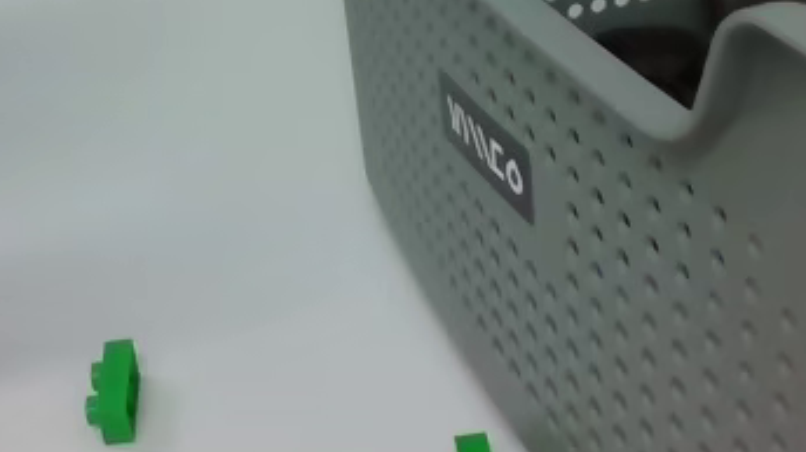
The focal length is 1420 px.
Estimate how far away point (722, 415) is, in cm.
28.7
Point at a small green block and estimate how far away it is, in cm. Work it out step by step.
Location: (115, 373)
Edges: (112, 343), (112, 443)
Size in the image = 443 - 343 = 100 px
True size: about 3.2 cm
Depth = focal length * true size / size in the image = 1420 * 3.2 / 100 = 45.4 cm
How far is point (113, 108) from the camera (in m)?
0.610
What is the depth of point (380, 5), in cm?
43.4
